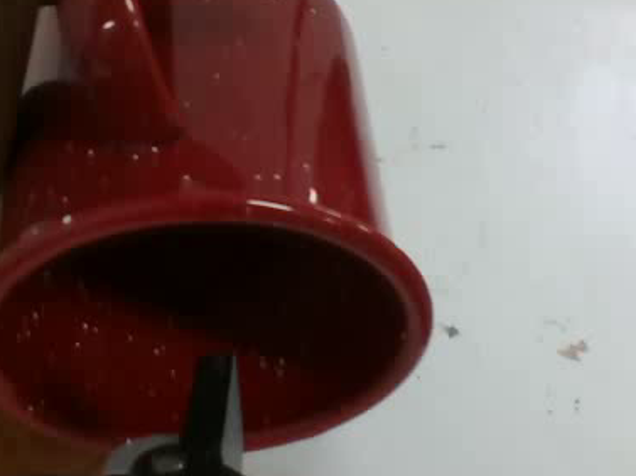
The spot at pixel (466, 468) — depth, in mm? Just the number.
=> 319
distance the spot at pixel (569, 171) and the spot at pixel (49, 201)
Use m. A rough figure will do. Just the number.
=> 0.27
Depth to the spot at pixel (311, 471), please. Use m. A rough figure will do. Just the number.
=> 0.30
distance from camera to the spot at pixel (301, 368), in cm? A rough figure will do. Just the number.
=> 25
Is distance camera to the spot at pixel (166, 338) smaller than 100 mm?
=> no
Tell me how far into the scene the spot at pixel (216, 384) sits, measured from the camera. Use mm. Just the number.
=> 165
